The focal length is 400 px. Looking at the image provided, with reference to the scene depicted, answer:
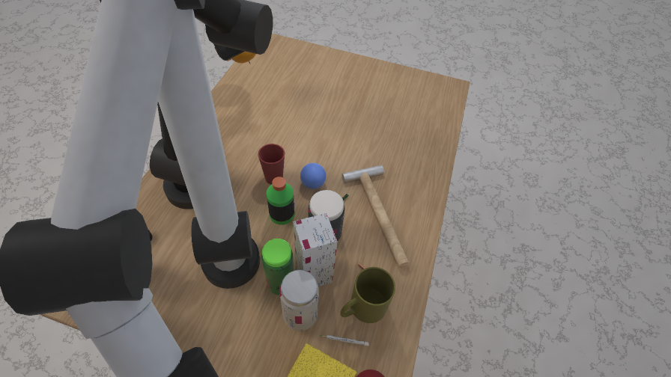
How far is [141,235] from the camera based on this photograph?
445mm

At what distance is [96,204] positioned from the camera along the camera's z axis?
0.396 m

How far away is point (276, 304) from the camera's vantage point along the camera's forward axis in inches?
34.06

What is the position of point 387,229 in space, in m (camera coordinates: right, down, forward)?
(0.124, 0.097, 0.964)

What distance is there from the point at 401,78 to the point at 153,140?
5.402 ft

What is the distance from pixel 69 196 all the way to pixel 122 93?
11.4 centimetres

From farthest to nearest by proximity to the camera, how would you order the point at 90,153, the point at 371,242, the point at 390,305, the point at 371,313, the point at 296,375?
1. the point at 371,242
2. the point at 390,305
3. the point at 371,313
4. the point at 296,375
5. the point at 90,153

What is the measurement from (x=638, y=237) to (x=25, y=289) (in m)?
2.602

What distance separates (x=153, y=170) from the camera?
921 millimetres

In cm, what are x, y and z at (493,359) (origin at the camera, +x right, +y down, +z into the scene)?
(68.0, 73.4, 173.7)

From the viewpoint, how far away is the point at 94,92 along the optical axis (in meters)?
0.406

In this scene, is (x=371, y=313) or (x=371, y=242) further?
(x=371, y=242)

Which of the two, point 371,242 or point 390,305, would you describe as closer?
point 390,305

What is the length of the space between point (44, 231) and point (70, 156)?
76 mm

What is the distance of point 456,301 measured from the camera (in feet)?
6.178

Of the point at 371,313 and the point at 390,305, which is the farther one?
the point at 390,305

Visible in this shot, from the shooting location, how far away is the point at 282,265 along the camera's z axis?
0.772 m

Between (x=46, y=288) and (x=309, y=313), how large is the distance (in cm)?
46.7

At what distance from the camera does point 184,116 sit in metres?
0.569

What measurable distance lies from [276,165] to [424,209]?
39.0 centimetres

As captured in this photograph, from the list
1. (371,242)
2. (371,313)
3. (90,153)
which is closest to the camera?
(90,153)

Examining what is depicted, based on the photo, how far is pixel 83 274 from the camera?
1.238 ft

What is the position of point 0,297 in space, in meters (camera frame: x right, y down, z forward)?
(-1.472, 0.479, 1.777)
